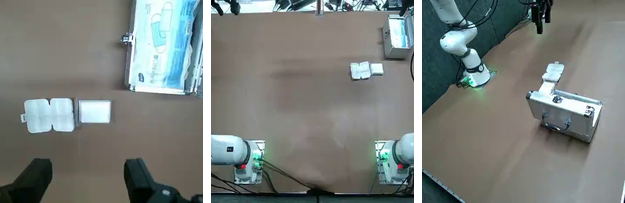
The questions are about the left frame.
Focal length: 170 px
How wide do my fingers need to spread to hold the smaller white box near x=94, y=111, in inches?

3.8 in

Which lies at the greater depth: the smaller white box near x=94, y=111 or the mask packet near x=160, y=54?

the smaller white box

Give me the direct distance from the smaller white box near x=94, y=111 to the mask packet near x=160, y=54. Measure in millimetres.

249 mm

